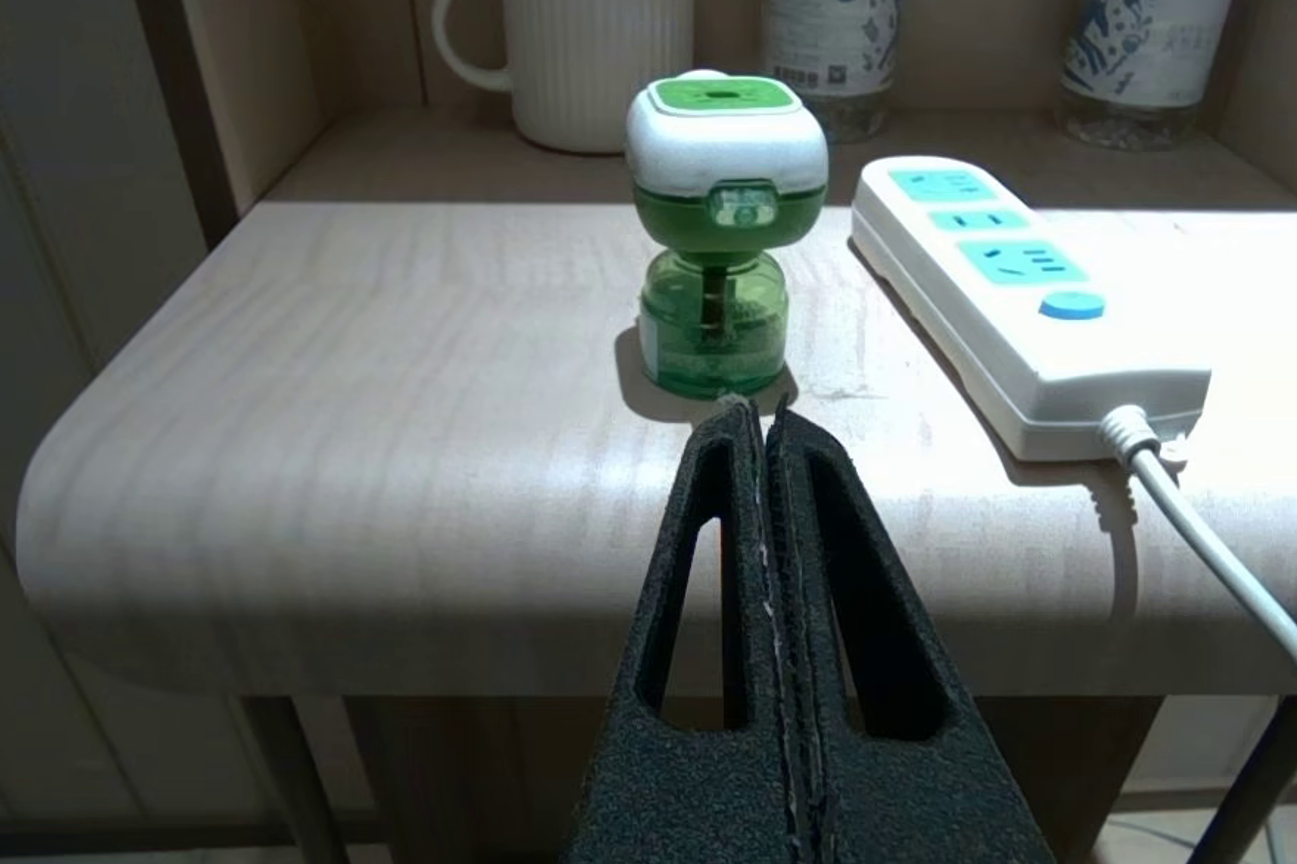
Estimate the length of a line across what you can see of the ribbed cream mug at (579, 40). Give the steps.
Actual size ≈ 12.3 cm
Edges: (435, 40), (691, 40)
Apparent size = 691 − 435 = 256 px
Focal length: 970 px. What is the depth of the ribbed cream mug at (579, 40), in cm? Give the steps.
Depth = focal length × actual size / apparent size = 970 × 12.3 / 256 = 46.6 cm
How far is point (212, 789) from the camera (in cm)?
100.8
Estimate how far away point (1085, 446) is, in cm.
26.2
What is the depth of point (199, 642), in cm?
27.0
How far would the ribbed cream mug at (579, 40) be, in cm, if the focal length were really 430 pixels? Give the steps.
Depth = focal length × actual size / apparent size = 430 × 12.3 / 256 = 20.7 cm
